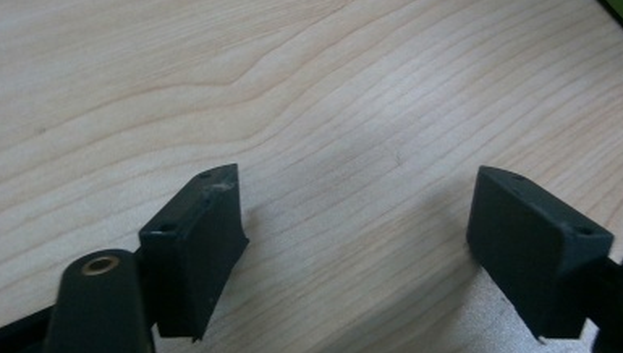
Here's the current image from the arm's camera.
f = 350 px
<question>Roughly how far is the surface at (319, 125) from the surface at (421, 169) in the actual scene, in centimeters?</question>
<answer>Approx. 3.7 centimetres</answer>
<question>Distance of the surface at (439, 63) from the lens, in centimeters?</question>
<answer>Approx. 13.2 centimetres</answer>
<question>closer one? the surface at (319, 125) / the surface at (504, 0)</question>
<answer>The surface at (319, 125)</answer>
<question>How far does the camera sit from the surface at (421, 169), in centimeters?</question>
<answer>Approx. 11.4 centimetres</answer>
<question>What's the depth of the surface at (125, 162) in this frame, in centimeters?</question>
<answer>Approx. 11.9 centimetres</answer>
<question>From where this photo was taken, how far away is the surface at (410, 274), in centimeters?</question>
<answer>Approx. 10.0 centimetres</answer>
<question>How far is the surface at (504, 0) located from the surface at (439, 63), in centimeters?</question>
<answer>Approx. 4.8 centimetres</answer>
